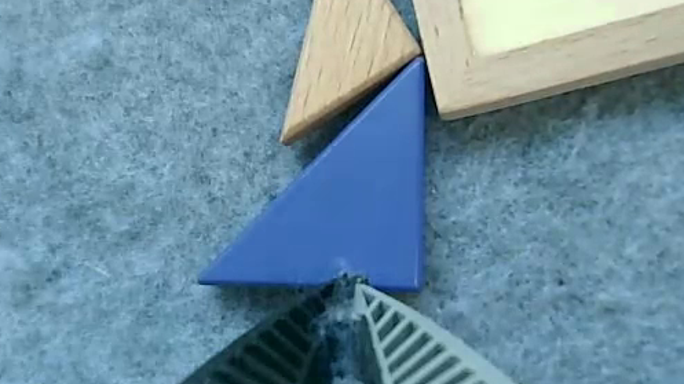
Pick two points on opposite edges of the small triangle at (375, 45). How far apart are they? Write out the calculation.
Real size ≈ 2.4 cm
Opposite edges: (305, 29), (418, 56)
Size in pixels = √((418 − 305)² + (56 − 29)²) = 116 px
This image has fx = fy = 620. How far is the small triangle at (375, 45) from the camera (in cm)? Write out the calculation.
Depth = focal length × real size ÷ size in pixels = 620 × 2.4 ÷ 116 = 12.8 cm
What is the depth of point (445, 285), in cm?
12.8
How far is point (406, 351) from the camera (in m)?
0.099
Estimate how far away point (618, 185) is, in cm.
12.3
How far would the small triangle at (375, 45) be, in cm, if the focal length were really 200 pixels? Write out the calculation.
Depth = focal length × real size ÷ size in pixels = 200 × 2.4 ÷ 116 = 4.1 cm
